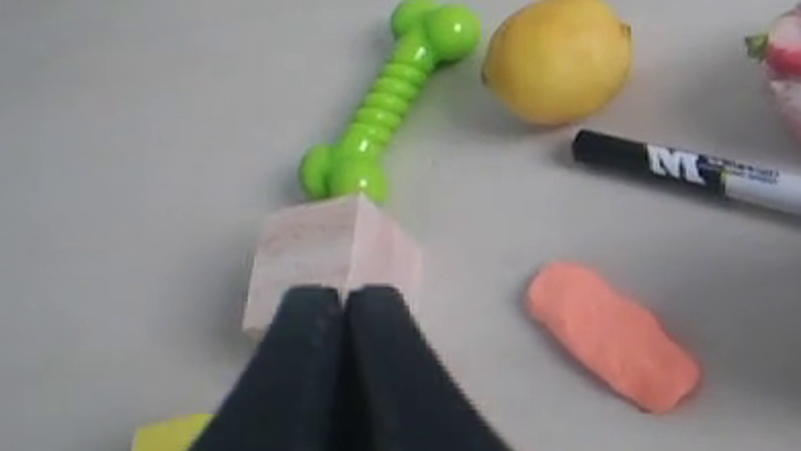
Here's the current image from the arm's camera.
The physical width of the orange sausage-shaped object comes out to 3.4cm.
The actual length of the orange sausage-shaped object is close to 8.1cm.
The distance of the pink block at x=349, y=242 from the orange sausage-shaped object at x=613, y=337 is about 12.2cm.
